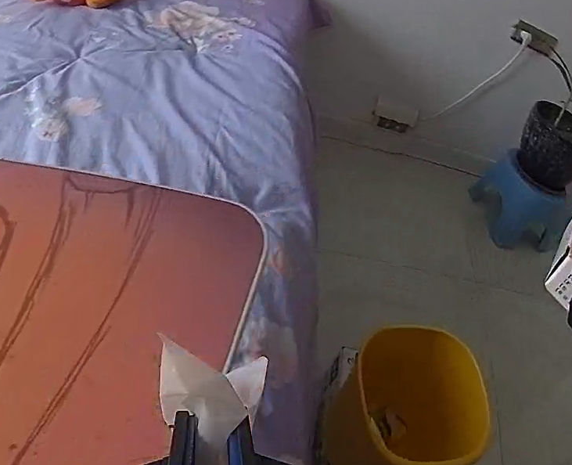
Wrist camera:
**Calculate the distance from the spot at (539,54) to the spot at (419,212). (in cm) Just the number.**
68.6

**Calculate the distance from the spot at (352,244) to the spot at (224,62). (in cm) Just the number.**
62.8

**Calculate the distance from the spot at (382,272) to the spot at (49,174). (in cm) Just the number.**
108.5

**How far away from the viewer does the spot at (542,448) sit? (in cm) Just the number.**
100.9

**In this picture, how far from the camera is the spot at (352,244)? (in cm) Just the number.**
131.2

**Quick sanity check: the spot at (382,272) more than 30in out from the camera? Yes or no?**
yes

